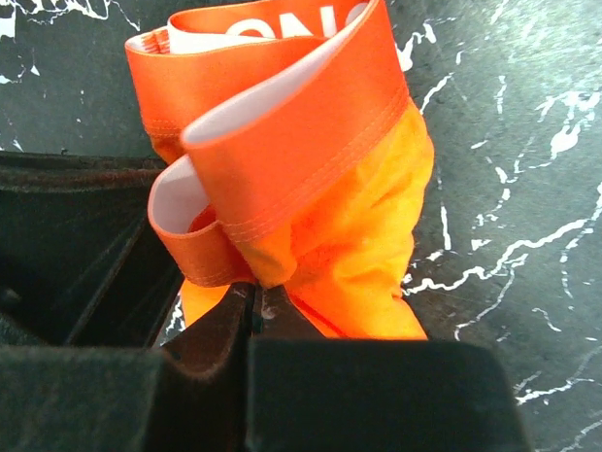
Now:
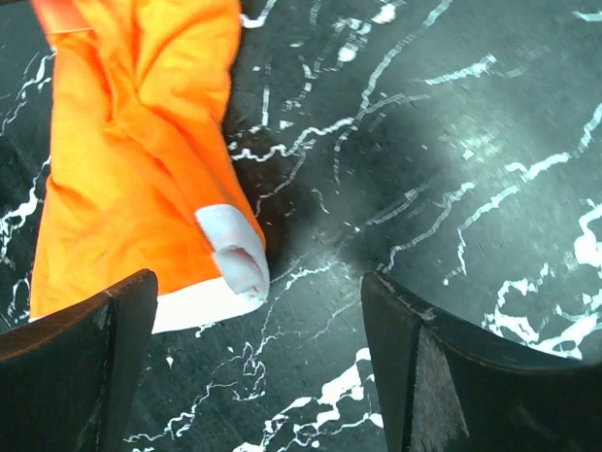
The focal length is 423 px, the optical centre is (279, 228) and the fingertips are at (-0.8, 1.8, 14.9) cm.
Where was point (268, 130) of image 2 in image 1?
[454, 254]
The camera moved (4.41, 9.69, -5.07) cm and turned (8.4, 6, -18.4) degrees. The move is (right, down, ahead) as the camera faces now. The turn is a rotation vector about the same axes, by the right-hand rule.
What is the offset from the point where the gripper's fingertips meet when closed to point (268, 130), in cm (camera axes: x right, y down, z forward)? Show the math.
Match in image 1: (454, 254)
Lens distortion: small
With the camera's turn undone = (454, 254) rotated by (-8.4, -6, 18.4) degrees = (382, 361)
Parallax in y = 361 − 130 = 231 px
Pixels from centre = 361 − 228 = 133 px
Depth = (focal length × move down − pixels from centre × move ahead) ÷ parallax = (423 × 9.69 − 133 × (-5.07)) ÷ 231 = (4098.87 − (-674.31)) ÷ 231 = 4773.18 ÷ 231 = 20.7 cm
Right of the camera = (x − centre x) × depth ÷ focal length = (268 − 279) × 20.7 ÷ 423 = -0.5 cm
Down from the camera = (y − centre y) × depth ÷ focal length = (130 − 228) × 20.7 ÷ 423 = -4.8 cm
Offset = (right, down, depth) − fingertips = (-0.5, -4.8, 20.7) − (-0.8, 1.8, 14.9) = (0.3, -6.6, 5.8) cm
Would closing now pinch that exact spot? no
